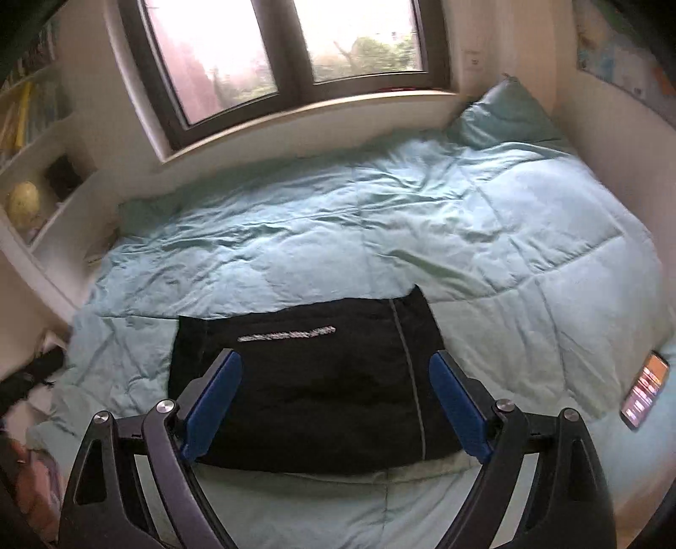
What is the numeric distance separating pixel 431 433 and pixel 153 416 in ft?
1.130

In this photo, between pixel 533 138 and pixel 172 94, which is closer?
pixel 533 138

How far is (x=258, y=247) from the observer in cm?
69.4

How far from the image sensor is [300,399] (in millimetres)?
353

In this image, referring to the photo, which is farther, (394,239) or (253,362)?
(394,239)

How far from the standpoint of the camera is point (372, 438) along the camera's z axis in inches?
12.34

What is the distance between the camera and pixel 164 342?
551 mm

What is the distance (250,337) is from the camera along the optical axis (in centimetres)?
43.0

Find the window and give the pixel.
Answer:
[287, 51]

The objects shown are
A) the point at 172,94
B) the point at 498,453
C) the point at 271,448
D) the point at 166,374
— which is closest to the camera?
the point at 498,453

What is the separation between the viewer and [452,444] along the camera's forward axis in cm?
28.8

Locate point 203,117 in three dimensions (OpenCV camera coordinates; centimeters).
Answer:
(-56.6, -70.0, 83.5)

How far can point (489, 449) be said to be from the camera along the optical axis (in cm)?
6.1

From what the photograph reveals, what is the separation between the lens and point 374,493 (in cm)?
29.4

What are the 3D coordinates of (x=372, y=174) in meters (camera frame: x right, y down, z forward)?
(0.110, -0.340, 0.769)

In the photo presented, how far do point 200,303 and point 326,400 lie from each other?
1.460ft

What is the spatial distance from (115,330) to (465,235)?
3.443ft

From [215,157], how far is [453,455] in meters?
1.139
